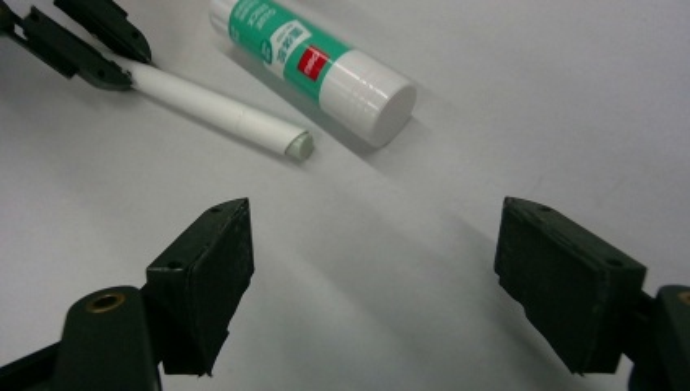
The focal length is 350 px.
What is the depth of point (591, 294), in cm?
6.4
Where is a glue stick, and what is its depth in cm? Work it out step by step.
Pixel: (360, 92)
Edges: (293, 84), (327, 34)
Size in pixels = sqrt((327 - 293)^2 + (84 - 34)^2) = 60 px
Physical size: about 2.2 cm
Distance from the camera = focal length * physical size / size in pixels = 350 * 2.2 / 60 = 12.8 cm
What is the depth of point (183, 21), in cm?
18.4
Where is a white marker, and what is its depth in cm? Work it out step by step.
Pixel: (238, 118)
Edges: (202, 118), (212, 92)
Size in pixels = sqrt((212 - 202)^2 + (118 - 92)^2) = 28 px
Physical size: about 1.2 cm
Distance from the camera = focal length * physical size / size in pixels = 350 * 1.2 / 28 = 15.0 cm
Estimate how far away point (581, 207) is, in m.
0.117
